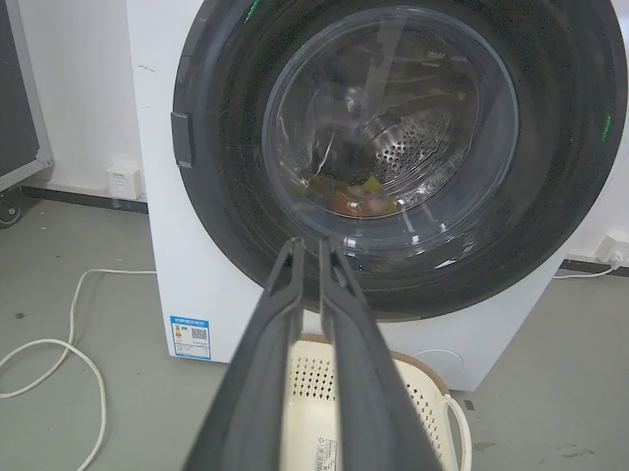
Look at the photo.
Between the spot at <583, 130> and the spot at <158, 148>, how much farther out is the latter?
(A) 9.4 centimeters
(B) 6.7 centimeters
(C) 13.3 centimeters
B
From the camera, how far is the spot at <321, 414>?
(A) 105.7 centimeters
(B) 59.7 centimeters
B
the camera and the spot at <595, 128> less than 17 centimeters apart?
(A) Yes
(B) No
B
